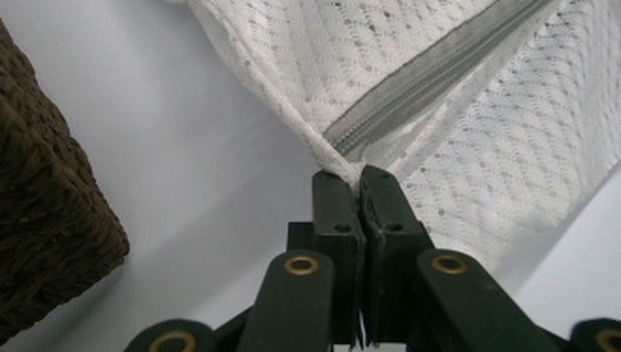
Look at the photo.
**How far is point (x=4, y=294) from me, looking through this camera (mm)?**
102

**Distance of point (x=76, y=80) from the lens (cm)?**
16.9

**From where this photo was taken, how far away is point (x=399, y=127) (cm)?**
12.8

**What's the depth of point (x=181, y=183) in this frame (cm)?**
15.0

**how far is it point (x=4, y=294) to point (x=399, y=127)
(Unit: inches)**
4.6

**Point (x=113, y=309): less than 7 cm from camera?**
nope

